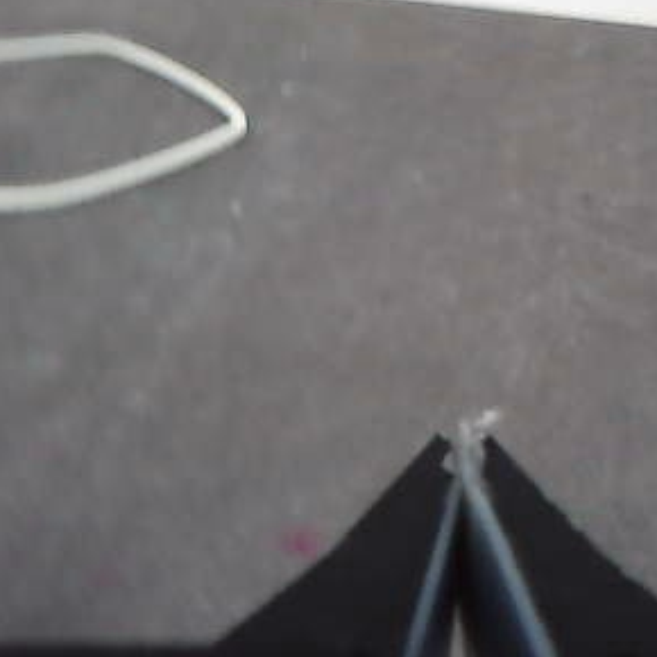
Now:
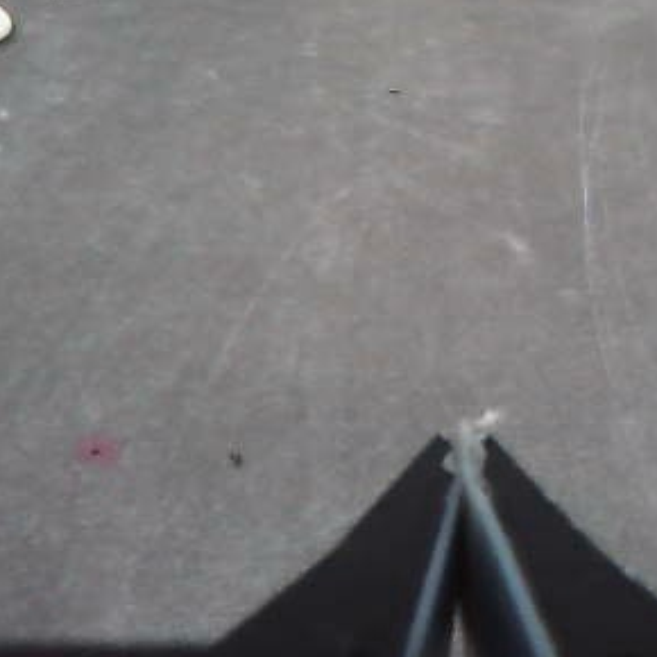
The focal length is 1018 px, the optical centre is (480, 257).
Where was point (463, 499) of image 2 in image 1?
on the gripper
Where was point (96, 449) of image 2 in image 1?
[299, 541]
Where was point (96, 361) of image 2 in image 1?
[303, 456]
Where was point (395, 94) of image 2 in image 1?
[587, 201]
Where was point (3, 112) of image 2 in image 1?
[236, 207]
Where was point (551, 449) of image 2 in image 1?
out of view
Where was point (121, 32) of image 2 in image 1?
[339, 132]
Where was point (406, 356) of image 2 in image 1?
[584, 476]
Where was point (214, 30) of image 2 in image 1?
[421, 132]
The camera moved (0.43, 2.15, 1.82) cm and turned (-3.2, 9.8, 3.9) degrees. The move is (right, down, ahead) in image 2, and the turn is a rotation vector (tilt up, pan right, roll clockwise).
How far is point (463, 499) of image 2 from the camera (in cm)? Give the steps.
Same point in image 1: it moves with the camera, so can't triangulate
Estimated depth ≈ 11.0 cm
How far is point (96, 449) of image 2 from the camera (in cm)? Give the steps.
Same point in image 1: (299, 541)
Lens distortion: small
Corrected for the turn = (299, 541) rotated by (3.2, -9.8, -3.9) degrees = (135, 510)
Disparity in y = 510 − 449 = 61 px
Pixels from centre = 510 − 257 = 253 px
Depth = (focal length × move down − pixels from centre × move ahead) ÷ disparity = (1018 × 2.15 − 253 × 1.82) ÷ 61 = (2188.7 − 460.46) ÷ 61 = 1728.24 ÷ 61 = 28.3 cm
